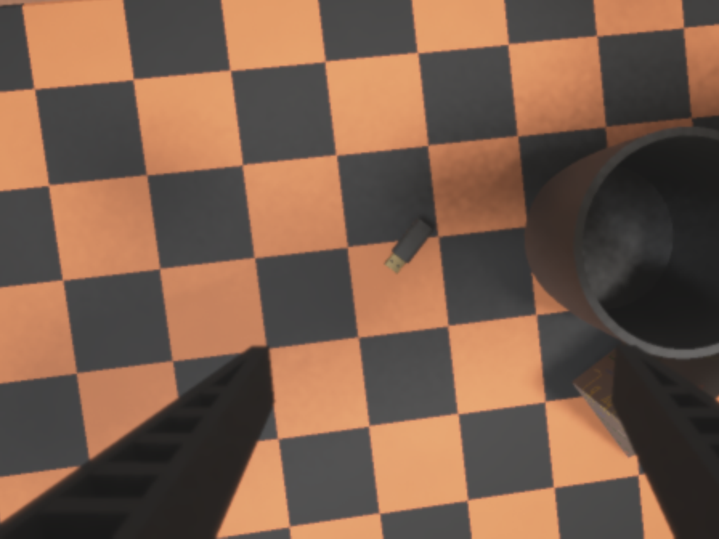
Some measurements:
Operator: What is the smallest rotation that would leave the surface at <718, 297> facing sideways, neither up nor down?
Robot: 1°
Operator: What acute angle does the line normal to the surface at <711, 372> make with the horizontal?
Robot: 0°
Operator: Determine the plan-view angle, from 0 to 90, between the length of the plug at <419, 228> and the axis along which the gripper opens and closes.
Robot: 51°
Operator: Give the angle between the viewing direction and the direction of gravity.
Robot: 5°
